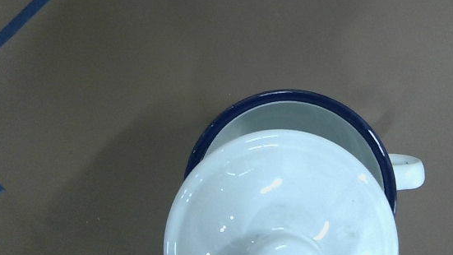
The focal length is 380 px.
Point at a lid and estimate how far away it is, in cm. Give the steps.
Pixel: (288, 187)
Endpoints: (173, 204), (388, 204)
Size in pixels = 388 - 173 = 215 px
Real size ~ 9.2 cm
Depth = focal length * real size / size in pixels = 380 * 9.2 / 215 = 16.3 cm
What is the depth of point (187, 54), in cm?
30.3
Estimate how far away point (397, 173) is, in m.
0.24
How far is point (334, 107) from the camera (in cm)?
21.2
